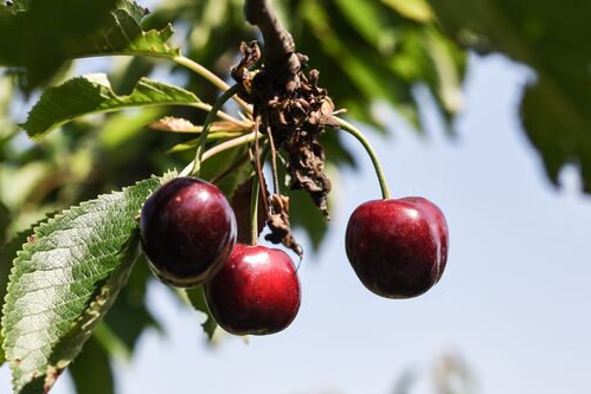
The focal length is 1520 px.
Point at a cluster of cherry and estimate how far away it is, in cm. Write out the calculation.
Location: (268, 272)
Edges: (145, 253), (445, 256)
Size in the image = sqrt((445 - 145)^2 + (256 - 253)^2) = 300 px
Physical size: about 7.2 cm
Distance from the camera = focal length * physical size / size in the image = 1520 * 7.2 / 300 = 36.5 cm
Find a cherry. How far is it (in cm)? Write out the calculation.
Location: (187, 231)
Edges: (184, 286), (191, 178)
Size in the image = sqrt((191 - 184)^2 + (286 - 178)^2) = 108 px
Physical size: about 2.4 cm
Distance from the camera = focal length * physical size / size in the image = 1520 * 2.4 / 108 = 33.8 cm
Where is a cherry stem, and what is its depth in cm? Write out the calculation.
Location: (210, 122)
Edges: (193, 173), (235, 84)
Size in the image = sqrt((235 - 193)^2 + (173 - 84)^2) = 98 px
Physical size: about 2.4 cm
Distance from the camera = focal length * physical size / size in the image = 1520 * 2.4 / 98 = 37.2 cm
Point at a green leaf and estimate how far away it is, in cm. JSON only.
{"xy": [69, 285], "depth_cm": 35.1}
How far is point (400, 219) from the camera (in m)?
0.37
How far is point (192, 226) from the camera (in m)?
0.33
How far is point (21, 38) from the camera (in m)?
0.23
